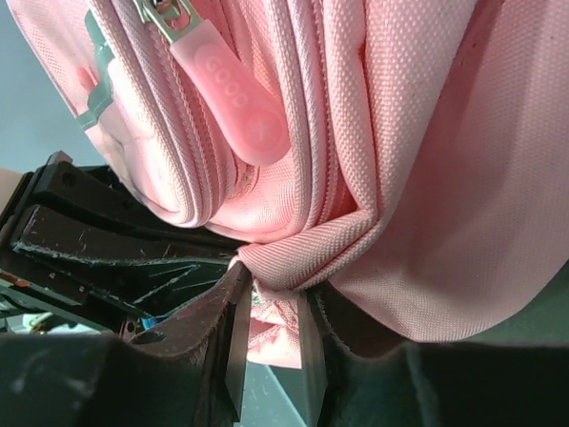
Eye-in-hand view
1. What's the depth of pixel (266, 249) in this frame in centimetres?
About 12.2 cm
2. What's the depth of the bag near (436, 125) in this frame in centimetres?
About 10.1 cm
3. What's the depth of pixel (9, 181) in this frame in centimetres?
About 19.0 cm
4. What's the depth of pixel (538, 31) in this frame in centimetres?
About 7.5 cm
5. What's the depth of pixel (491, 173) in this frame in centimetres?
About 9.8 cm
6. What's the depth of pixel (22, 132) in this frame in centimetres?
About 58.0 cm
